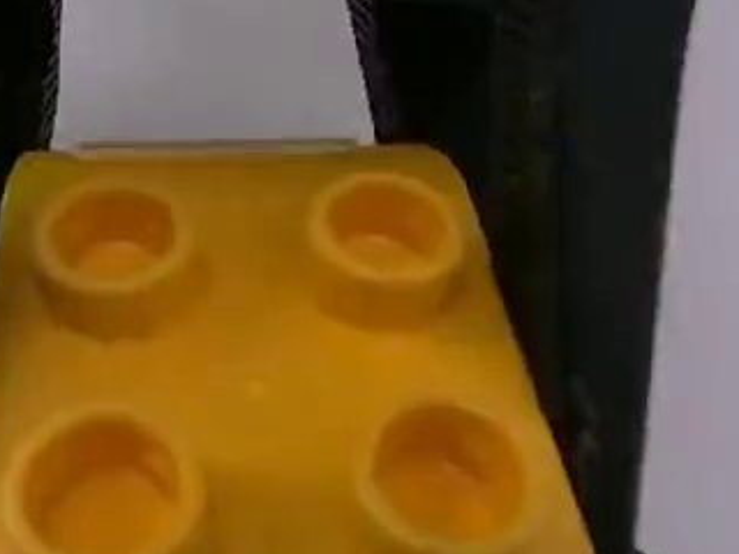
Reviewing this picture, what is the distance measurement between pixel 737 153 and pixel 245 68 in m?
0.094

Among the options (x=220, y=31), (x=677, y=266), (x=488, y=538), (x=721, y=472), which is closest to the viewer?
(x=488, y=538)

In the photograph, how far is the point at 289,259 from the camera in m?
0.060

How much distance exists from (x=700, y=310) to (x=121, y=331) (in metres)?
0.114

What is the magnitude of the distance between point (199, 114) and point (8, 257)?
0.375 feet

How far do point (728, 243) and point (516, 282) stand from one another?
11.0 centimetres

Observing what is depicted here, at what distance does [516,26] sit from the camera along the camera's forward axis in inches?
2.36

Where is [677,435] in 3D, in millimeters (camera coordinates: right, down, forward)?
(42, 21, 132)

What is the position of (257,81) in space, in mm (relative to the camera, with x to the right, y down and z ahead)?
(-22, -38, 175)

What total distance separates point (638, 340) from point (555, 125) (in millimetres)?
15

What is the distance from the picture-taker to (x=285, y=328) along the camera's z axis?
0.057 metres

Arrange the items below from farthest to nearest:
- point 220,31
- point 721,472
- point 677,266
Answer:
point 220,31 → point 677,266 → point 721,472

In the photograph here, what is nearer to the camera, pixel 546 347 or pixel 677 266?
pixel 546 347

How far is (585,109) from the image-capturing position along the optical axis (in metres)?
0.057

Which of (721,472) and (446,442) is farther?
(721,472)

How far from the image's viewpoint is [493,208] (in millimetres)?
64

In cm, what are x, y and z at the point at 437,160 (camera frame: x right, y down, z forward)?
(0.5, -0.8, 6.6)

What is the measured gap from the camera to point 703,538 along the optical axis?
121 mm

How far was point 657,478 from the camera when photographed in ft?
0.415

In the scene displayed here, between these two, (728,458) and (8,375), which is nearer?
(8,375)

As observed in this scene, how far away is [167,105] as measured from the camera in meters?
0.168

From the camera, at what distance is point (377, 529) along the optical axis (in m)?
0.049

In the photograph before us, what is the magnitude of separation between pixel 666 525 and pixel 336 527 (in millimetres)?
83
